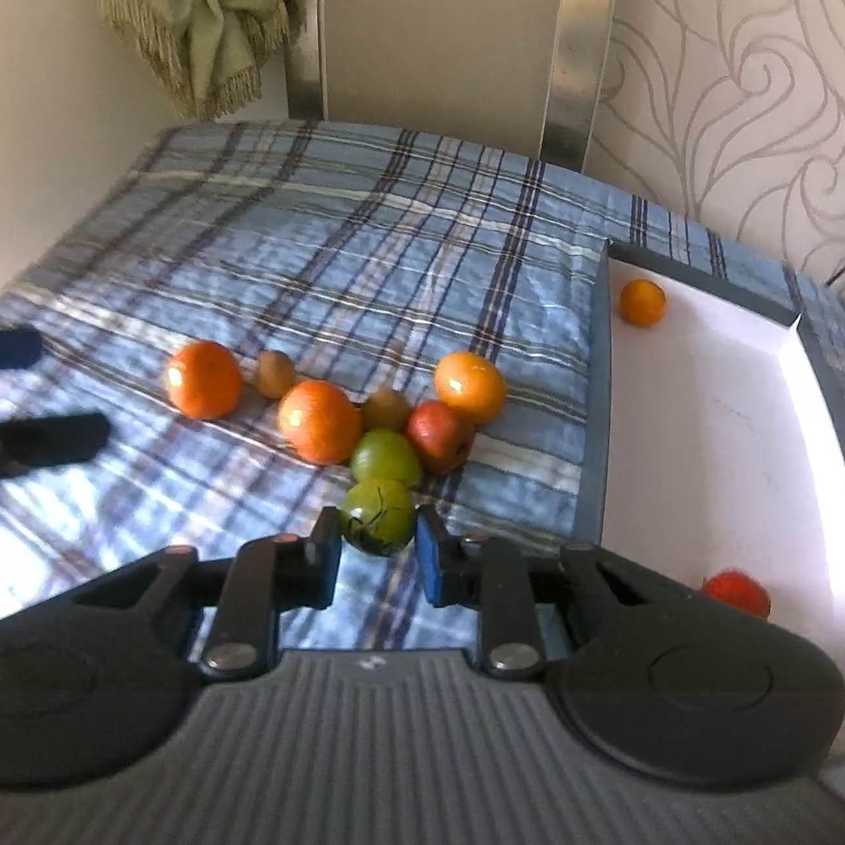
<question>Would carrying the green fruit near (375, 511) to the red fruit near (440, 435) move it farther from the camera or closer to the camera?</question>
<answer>Farther.</answer>
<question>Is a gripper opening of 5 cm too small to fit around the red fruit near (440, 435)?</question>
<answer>No.</answer>
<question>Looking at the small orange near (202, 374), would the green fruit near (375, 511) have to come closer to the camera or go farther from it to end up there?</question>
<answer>Farther.</answer>
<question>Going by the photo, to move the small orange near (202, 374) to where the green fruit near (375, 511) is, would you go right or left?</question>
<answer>Right.</answer>
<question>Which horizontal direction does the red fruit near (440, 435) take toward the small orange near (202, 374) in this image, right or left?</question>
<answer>Left.</answer>
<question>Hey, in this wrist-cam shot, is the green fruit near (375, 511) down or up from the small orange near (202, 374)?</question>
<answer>Down.</answer>
